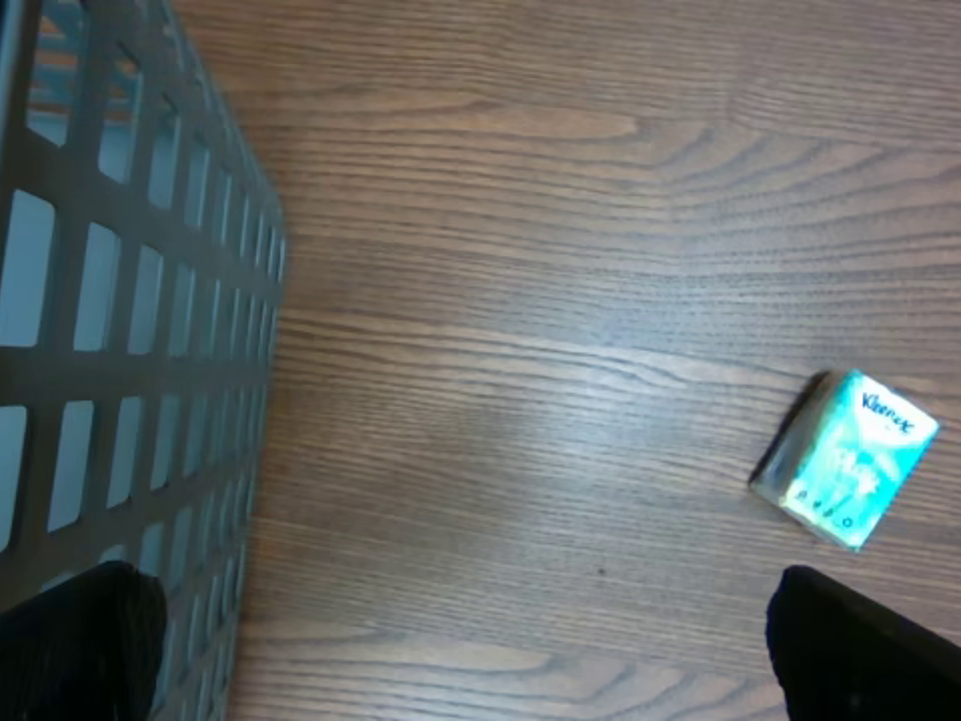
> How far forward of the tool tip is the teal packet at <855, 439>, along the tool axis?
7.4 in from the fingertips.
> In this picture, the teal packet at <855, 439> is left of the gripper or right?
right
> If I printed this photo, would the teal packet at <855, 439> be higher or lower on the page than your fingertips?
The teal packet at <855, 439> is higher in the photo.
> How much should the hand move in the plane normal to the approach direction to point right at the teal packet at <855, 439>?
It's 7.4 in to the right and 3.7 in down.
